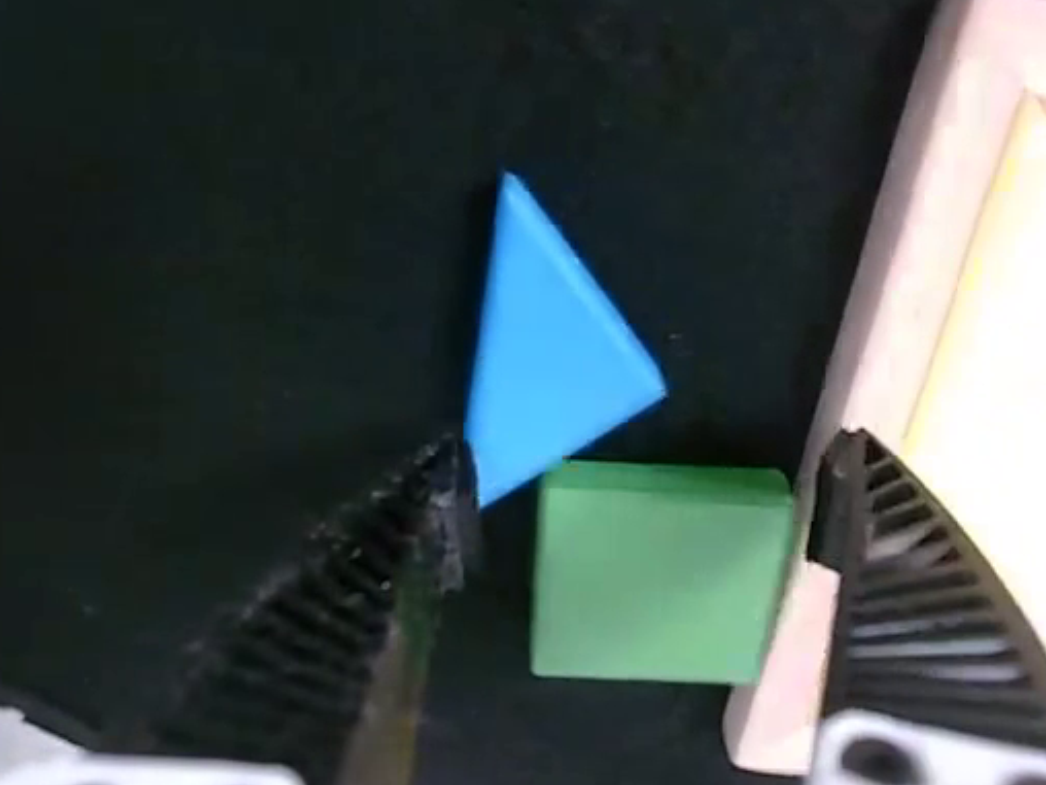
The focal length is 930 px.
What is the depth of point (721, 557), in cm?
13.5
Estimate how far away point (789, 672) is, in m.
0.148
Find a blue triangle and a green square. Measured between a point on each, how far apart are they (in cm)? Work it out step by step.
Blue triangle: at (565, 371), depth ≈ 12.5 cm
Green square: at (659, 563), depth ≈ 13.5 cm
Difference across the image ≈ 3.1 cm
Depth difference = 13.5 − 12.5 = 1.0 cm
Total distance = √(difference across the image² + depth difference²) = √(3.1² + 1.0²) = 3.3 cm
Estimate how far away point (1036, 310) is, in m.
0.126
